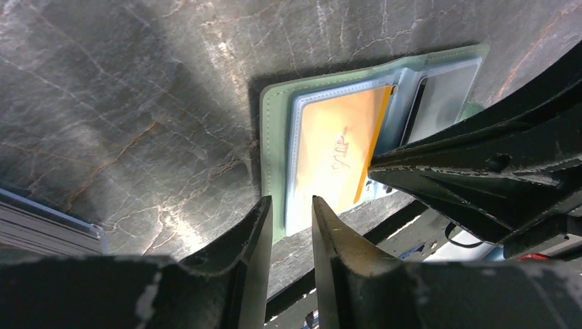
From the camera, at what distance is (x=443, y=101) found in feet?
0.61

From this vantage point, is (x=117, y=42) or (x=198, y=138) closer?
(x=117, y=42)

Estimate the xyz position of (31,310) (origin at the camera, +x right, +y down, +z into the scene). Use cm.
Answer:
(-2.7, 1.5, 3.0)

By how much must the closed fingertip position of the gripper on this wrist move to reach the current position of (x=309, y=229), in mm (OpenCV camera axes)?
(11, 26, 56)

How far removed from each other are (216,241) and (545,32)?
277mm

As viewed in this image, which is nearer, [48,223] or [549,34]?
[48,223]

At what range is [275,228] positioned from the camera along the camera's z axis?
0.18 m

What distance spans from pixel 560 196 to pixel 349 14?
0.11m

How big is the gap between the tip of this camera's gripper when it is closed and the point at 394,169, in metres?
0.06

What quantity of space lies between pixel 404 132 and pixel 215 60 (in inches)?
4.77

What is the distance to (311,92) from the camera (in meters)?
0.13

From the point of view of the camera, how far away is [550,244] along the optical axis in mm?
124

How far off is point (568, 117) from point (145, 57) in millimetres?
143

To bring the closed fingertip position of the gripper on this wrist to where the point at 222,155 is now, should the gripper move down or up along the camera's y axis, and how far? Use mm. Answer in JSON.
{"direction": "up", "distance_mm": 23}

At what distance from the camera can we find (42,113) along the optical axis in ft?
0.30

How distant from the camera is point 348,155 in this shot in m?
0.16

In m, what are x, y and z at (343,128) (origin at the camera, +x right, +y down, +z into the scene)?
(0.024, -0.019, 0.150)

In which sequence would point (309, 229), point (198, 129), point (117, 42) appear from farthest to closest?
point (309, 229) > point (198, 129) > point (117, 42)

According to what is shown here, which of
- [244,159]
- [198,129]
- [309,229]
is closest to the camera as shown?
[198,129]

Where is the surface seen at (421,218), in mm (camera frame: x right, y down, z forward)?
(126, 54, 299)

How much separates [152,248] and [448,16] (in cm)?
19.5

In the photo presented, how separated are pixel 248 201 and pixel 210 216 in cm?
2.1

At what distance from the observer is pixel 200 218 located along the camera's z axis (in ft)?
0.49

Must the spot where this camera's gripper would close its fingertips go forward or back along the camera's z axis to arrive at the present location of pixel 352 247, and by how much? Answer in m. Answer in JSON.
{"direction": "back", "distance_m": 0.067}

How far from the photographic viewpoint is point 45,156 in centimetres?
9.8

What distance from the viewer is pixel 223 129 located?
0.13m
